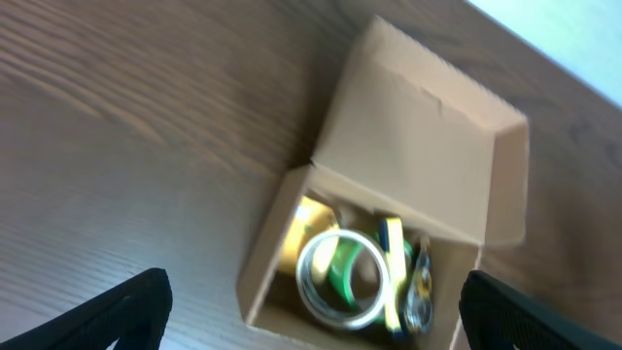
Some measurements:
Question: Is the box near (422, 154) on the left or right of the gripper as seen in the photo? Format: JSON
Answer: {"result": "right"}

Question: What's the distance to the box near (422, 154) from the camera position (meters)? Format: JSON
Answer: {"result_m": 0.296}

